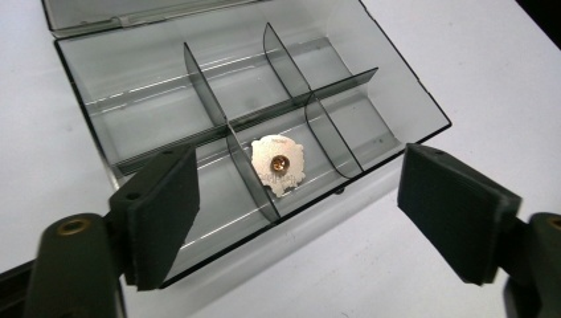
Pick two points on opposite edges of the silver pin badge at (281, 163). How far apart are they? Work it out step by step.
Real size ≈ 3.6 cm
Opposite edges: (268, 137), (293, 187)
Size in the image = √((293 − 268)² + (187 − 137)²) = 56 px
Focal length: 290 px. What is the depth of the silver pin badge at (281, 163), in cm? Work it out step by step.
Depth = focal length × real size ÷ size in the image = 290 × 3.6 ÷ 56 = 18.6 cm
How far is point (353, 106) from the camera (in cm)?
21.7
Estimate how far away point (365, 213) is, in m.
0.191
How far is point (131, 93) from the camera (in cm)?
17.6
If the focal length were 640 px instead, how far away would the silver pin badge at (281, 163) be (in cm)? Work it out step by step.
Depth = focal length × real size ÷ size in the image = 640 × 3.6 ÷ 56 = 41.1 cm
